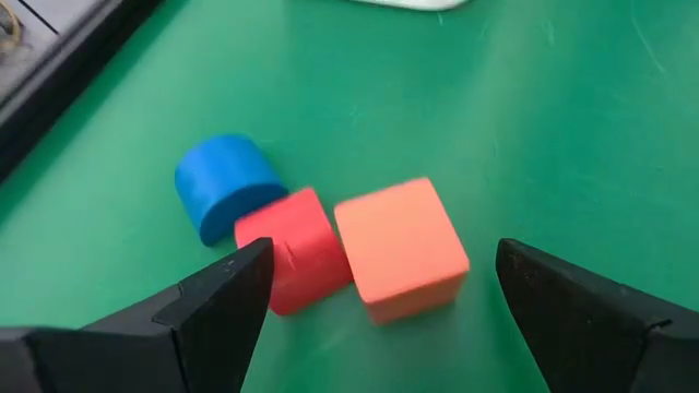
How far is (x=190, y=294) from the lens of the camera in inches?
2.74

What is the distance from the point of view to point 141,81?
6.99 inches

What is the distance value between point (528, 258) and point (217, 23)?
0.623ft

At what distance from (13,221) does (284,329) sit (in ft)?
0.430

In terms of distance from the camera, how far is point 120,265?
0.132 m

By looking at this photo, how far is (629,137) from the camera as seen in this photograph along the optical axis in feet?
0.416

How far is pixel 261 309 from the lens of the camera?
9.5 cm

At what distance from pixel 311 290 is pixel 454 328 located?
0.148ft

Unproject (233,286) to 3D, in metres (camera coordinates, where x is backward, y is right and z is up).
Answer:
(-0.078, -0.026, -0.019)

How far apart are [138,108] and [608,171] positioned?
201 mm

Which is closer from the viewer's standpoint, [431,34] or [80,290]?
[80,290]

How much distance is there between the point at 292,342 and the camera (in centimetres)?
11.2

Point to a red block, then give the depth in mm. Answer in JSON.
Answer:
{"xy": [291, 250], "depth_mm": 104}

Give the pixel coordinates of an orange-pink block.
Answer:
[399, 250]

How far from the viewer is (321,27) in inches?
6.95

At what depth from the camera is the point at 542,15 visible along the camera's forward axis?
15.9 cm

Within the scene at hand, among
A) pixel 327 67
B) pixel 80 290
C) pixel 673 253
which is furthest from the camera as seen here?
pixel 327 67

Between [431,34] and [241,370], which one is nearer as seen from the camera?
[241,370]

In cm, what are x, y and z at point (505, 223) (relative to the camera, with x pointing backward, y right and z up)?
(-11.9, 5.1, -0.8)

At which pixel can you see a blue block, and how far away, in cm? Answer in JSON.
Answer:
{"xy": [224, 187], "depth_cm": 11.9}
